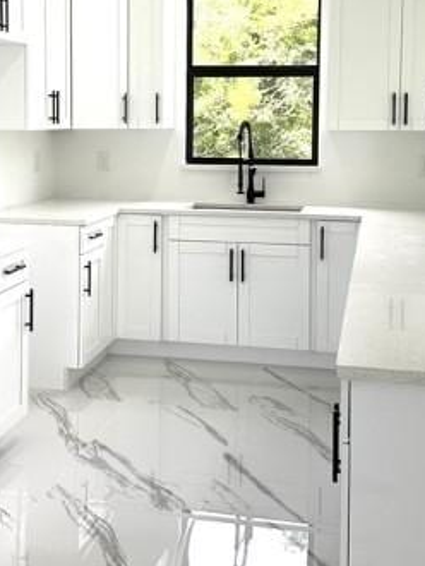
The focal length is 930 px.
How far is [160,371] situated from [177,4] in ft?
7.29

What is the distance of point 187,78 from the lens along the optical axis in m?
5.73

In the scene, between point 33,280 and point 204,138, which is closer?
point 33,280

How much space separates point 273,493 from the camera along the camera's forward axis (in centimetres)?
361

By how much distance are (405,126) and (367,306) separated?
2.81 metres

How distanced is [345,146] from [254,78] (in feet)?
2.32

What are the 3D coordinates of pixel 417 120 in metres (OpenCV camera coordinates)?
(1.15, -0.92, 5.21)

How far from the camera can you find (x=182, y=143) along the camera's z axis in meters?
5.78

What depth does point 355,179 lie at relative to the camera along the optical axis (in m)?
5.60

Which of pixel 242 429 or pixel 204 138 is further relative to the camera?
pixel 204 138

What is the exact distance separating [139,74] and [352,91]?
4.12ft

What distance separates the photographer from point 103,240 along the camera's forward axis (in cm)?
505

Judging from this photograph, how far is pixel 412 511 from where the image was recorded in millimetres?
2066

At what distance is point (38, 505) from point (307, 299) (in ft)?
7.07

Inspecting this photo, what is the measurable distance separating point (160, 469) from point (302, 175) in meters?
2.42

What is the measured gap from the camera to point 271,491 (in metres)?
3.63

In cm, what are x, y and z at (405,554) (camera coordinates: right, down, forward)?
(41, 57, 208)

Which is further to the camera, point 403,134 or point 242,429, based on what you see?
point 403,134

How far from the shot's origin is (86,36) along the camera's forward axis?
17.0 feet

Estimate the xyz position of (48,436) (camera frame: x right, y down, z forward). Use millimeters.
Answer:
(-716, 659, 4148)

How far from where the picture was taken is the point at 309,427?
170 inches
